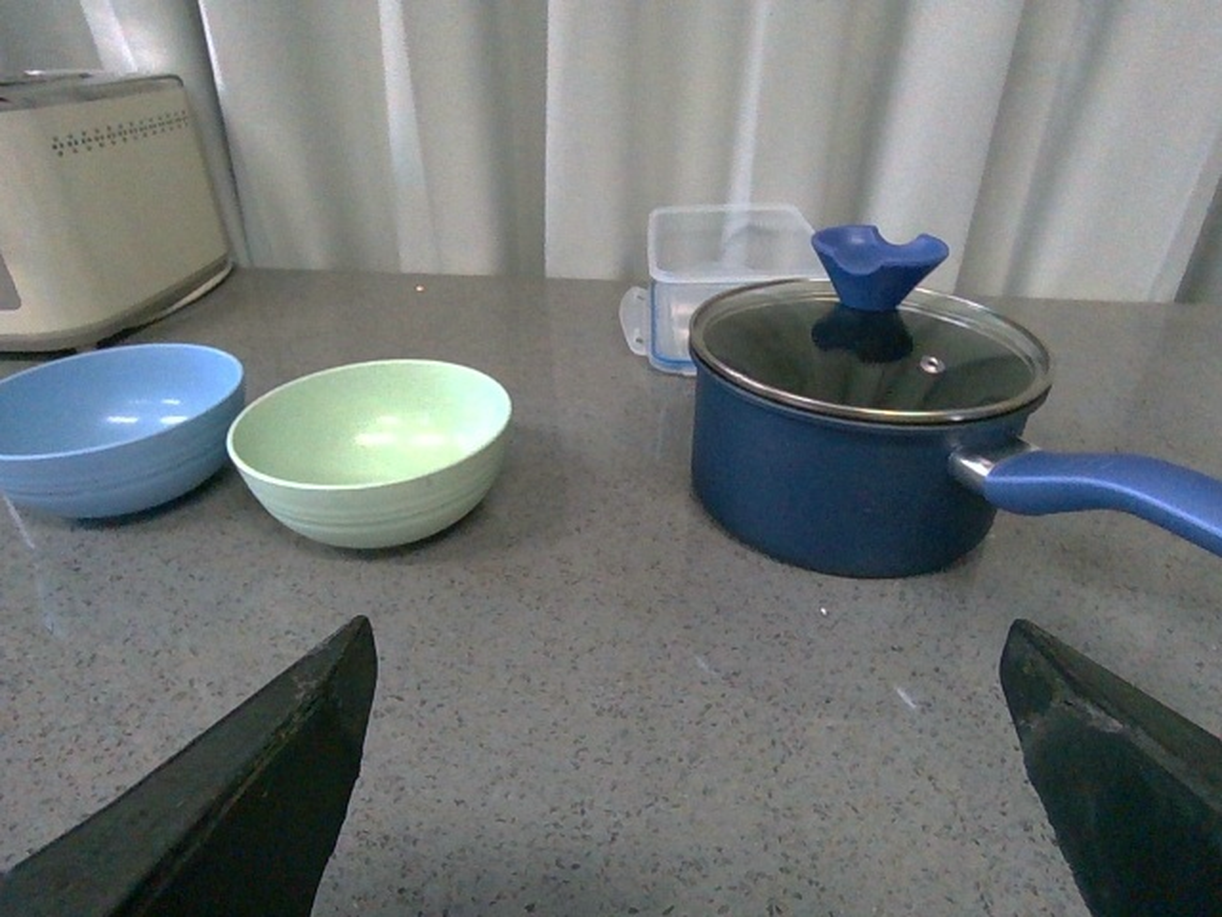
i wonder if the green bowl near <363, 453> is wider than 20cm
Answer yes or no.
no
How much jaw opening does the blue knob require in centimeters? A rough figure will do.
Best guess: 5cm.
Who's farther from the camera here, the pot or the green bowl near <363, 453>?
I think the green bowl.
